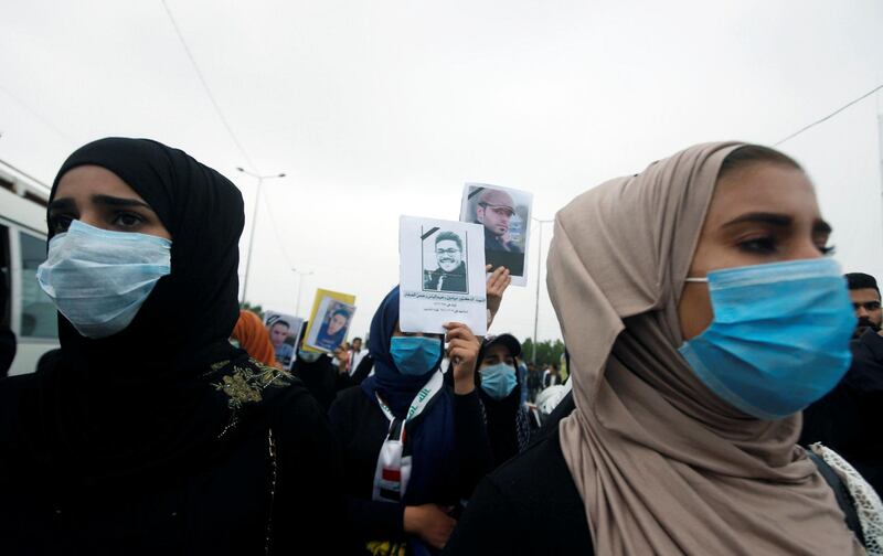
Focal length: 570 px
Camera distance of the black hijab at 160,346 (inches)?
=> It's 30.9 in away.
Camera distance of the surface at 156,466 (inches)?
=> It's roughly 27.9 in from the lens.
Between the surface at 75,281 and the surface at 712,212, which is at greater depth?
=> The surface at 75,281 lies farther out.
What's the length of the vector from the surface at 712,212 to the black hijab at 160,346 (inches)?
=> That's roughly 28.5 in.
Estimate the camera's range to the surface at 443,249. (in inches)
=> Somewhere near 44.1 in.
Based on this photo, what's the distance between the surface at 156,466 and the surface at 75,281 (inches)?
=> ~10.5 in
